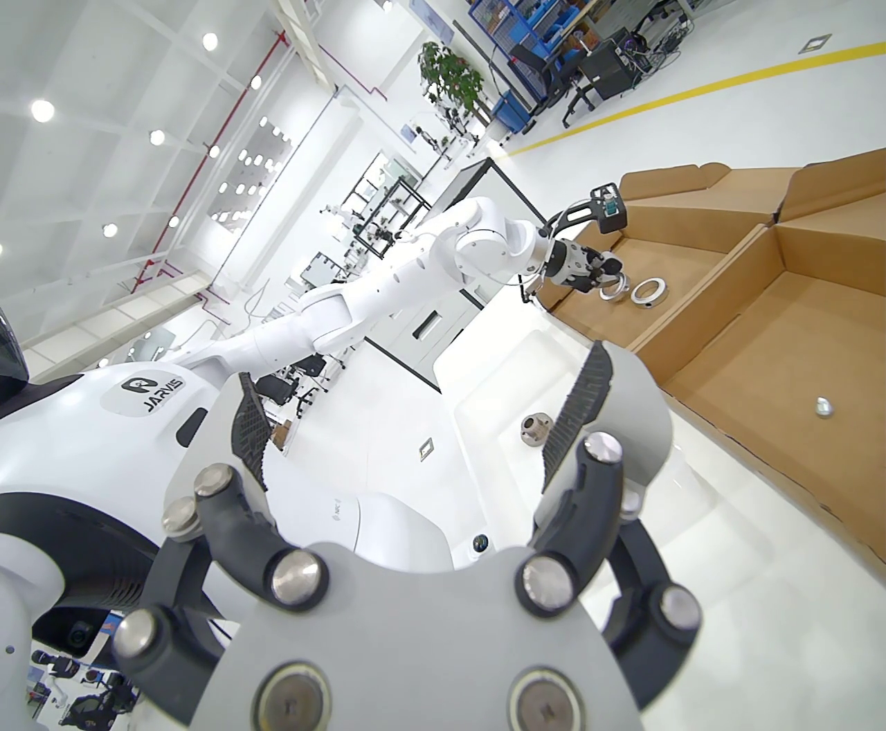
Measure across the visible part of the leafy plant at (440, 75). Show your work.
Real span ≈ 75.7 cm
Edges: (419, 68), (481, 89)
Apparent span = √((481 − 419)² + (89 − 68)²) = 65 px
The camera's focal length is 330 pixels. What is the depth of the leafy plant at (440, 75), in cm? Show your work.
Distance from the camera = focal length × real span ÷ apparent span = 330 × 75.7 ÷ 65 = 384.3 cm
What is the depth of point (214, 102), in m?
4.562
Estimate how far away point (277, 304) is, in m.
5.862
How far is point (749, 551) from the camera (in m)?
0.253
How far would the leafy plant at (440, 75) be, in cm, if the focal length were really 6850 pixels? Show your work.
Distance from the camera = focal length × real span ÷ apparent span = 6850 × 75.7 ÷ 65 = 7977.6 cm
